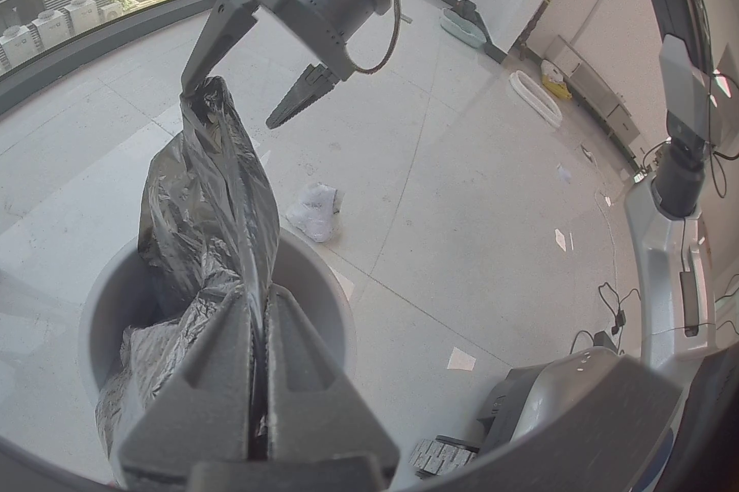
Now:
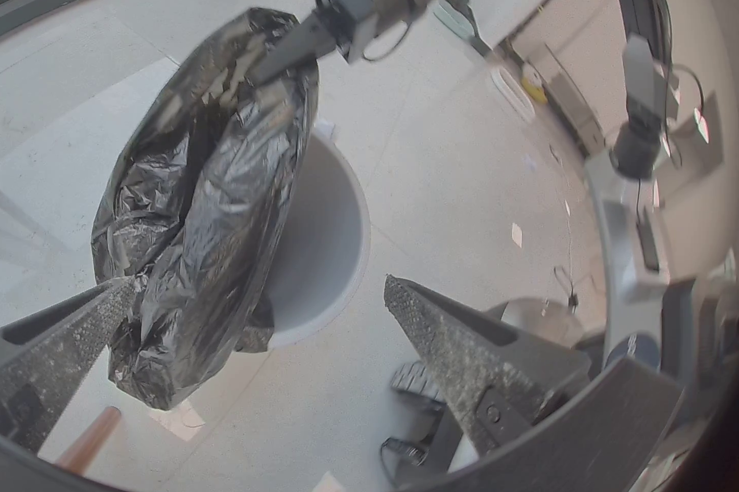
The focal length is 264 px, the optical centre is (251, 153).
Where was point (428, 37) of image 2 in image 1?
[439, 54]
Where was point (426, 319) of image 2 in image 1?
on the gripper
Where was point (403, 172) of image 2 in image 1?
[425, 219]
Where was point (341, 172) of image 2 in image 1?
[325, 284]
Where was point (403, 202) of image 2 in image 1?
[426, 254]
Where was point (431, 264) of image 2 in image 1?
[461, 319]
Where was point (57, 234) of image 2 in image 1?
[60, 319]
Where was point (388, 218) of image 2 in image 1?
[410, 276]
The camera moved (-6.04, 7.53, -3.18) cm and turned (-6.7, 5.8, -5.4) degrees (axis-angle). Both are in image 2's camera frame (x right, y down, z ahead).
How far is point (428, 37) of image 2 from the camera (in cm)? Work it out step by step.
Same point in image 1: (439, 54)
Lens distortion: too large to triangulate
Depth ≈ 115.3 cm
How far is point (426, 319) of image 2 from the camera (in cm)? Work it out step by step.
Same point in image 1: it moves with the camera, so can't triangulate
Depth ≈ 6.1 cm
